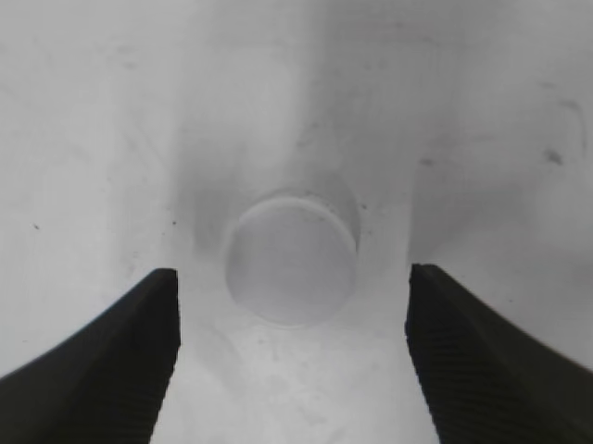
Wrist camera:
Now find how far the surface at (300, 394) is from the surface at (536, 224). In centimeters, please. 8.5 centimeters
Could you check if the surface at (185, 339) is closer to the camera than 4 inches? no
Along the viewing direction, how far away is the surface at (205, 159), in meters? 0.132 meters
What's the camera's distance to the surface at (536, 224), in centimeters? 12.6 centimeters
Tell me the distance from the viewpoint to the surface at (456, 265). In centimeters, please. 13.0 centimeters
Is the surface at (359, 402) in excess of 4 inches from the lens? yes
